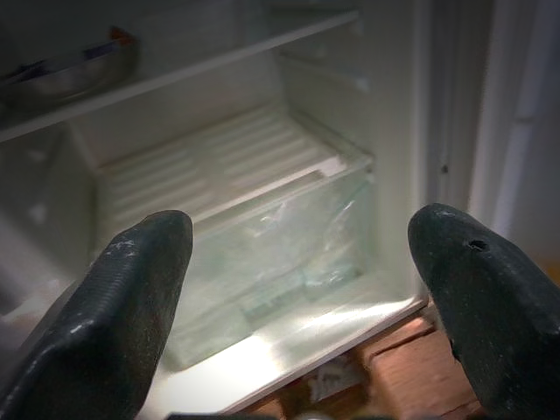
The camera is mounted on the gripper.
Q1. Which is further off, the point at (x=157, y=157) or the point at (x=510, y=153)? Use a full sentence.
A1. As for the point at (x=157, y=157) and the point at (x=510, y=153), the farther away is the point at (x=157, y=157).

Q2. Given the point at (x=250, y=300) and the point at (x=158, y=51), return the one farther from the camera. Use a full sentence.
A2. When the point at (x=250, y=300) and the point at (x=158, y=51) are compared by camera distance, the farther is the point at (x=250, y=300).

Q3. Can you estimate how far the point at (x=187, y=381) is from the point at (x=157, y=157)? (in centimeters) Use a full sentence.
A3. The distance from the point at (x=157, y=157) to the point at (x=187, y=381) is 34.7 cm.

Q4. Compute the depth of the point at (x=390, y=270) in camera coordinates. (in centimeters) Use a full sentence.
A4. The distance between the lens and the point at (x=390, y=270) is 58.4 cm.

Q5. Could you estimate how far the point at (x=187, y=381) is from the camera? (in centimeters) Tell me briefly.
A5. The scene depth at the point at (x=187, y=381) is 52.3 cm.

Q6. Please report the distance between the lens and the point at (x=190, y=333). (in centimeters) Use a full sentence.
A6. The estimated depth of the point at (x=190, y=333) from the camera is 51.9 cm.

